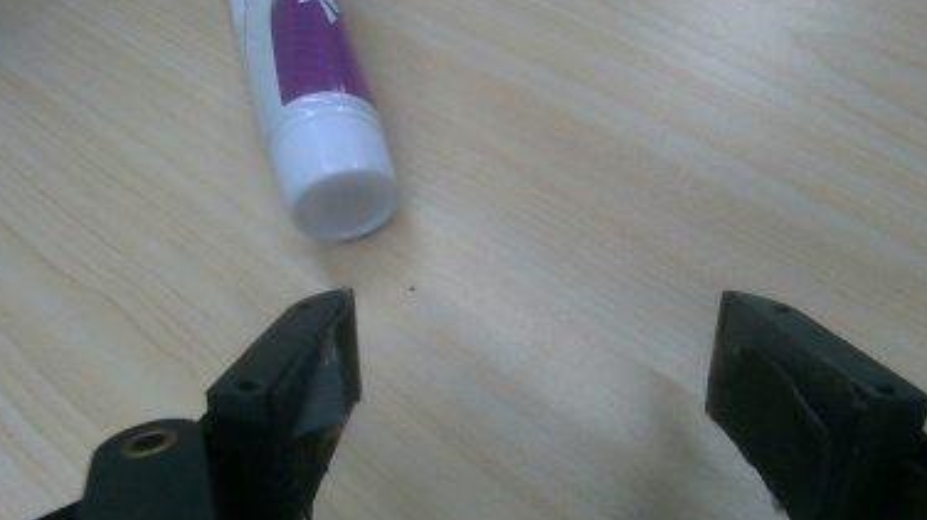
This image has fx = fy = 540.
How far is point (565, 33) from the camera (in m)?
0.17
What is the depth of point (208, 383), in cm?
13.1
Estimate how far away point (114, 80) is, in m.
0.17
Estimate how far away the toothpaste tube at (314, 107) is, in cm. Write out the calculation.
Real size ≈ 2.6 cm
Endpoints: (262, 123), (368, 91)
Size in pixels = √((368 − 262)² + (123 − 91)²) = 111 px
Distance from the camera = focal length × real size ÷ size in pixels = 540 × 2.6 ÷ 111 = 12.6 cm
